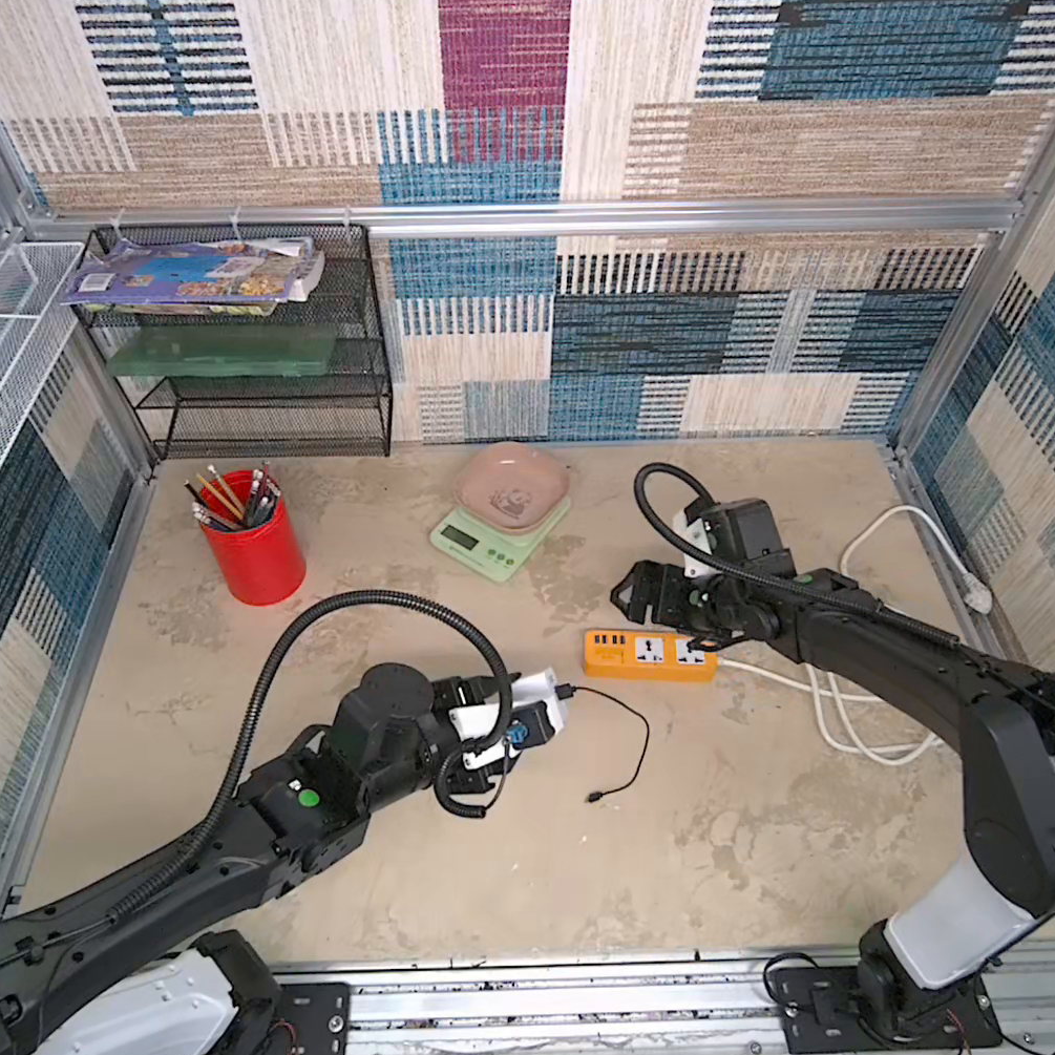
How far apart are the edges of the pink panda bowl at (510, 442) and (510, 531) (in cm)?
13.5
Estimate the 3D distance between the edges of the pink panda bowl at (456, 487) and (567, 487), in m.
0.16
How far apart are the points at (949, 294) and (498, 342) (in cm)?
61.5
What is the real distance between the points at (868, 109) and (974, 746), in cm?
72.9
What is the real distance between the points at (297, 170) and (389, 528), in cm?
48.0
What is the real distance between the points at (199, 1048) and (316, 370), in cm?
68.2
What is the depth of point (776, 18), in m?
0.81
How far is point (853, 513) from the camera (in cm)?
115.1
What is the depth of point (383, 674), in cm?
61.5
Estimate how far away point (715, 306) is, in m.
1.10
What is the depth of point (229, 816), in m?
0.55
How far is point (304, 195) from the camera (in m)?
0.95
